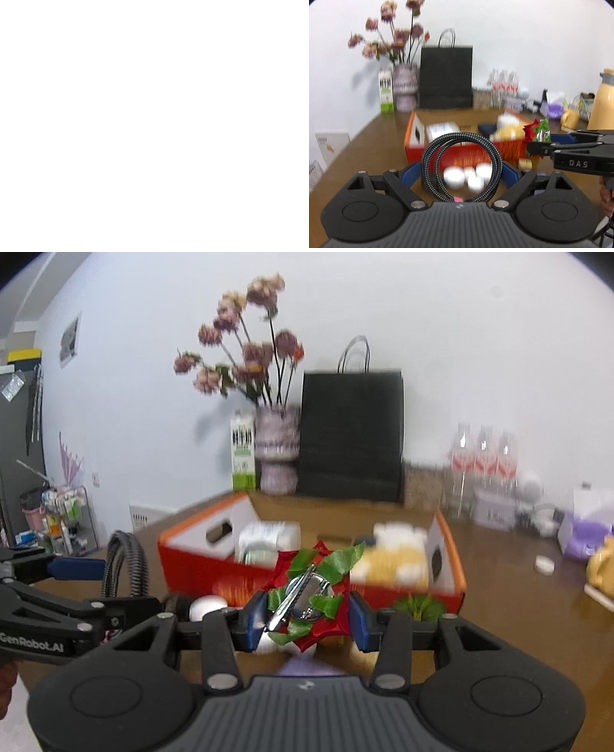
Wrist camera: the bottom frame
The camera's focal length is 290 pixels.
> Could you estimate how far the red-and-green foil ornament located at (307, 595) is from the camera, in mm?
Around 141 millimeters
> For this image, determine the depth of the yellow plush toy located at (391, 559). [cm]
Around 25.9 centimeters
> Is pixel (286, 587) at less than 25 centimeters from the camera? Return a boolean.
True
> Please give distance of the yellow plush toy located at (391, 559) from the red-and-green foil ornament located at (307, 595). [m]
Around 0.141 meters
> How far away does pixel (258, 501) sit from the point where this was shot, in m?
Around 0.497 meters
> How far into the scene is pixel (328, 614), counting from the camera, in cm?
Around 13.5 centimeters
